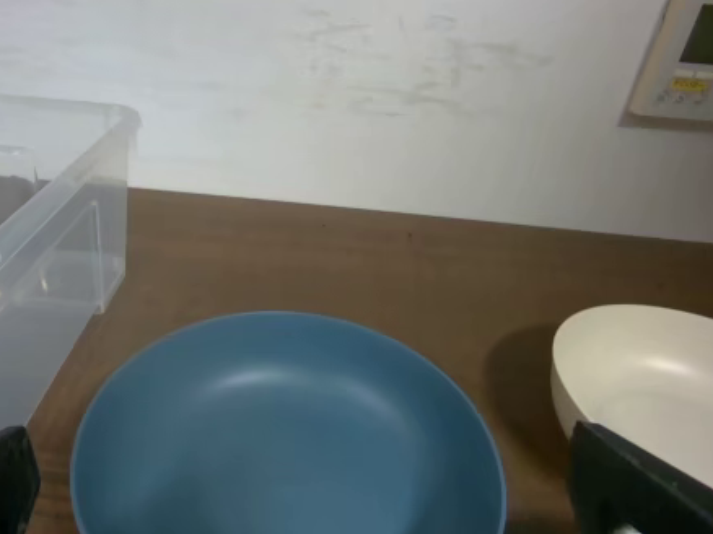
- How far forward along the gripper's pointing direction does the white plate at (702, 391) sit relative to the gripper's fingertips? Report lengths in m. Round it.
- ~0.24 m
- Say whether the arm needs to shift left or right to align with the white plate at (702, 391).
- right
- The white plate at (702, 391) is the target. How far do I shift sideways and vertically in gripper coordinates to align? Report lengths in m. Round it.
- right 0.30 m / down 0.17 m
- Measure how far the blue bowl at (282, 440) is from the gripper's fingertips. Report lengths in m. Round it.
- ~0.23 m
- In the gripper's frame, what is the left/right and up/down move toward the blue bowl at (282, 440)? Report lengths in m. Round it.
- left 0.01 m / down 0.16 m
